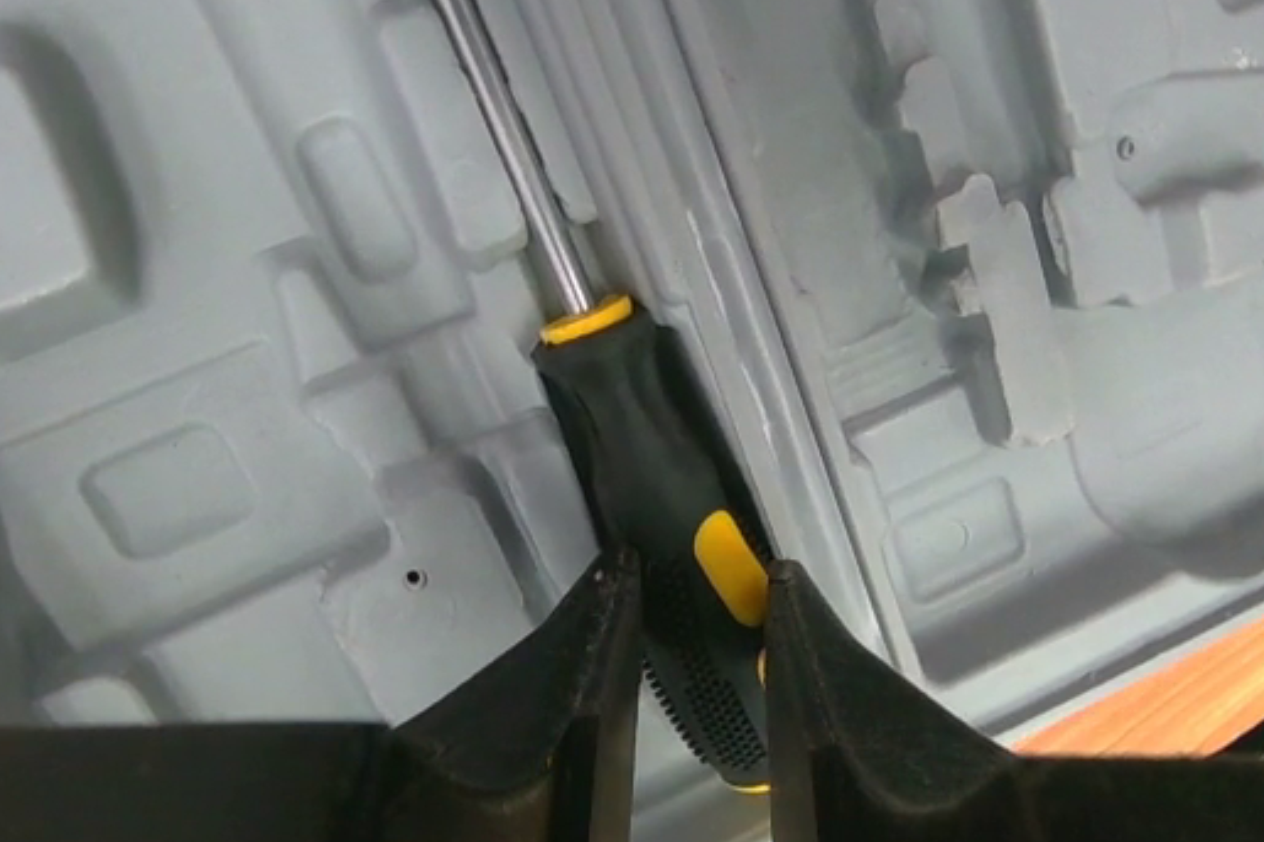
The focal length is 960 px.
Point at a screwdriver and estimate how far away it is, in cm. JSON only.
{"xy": [661, 482], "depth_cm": 13.4}
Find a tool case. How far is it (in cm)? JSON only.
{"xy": [1012, 175], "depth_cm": 15.8}
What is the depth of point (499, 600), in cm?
14.2
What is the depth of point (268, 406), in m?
0.135
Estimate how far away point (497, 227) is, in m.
0.138
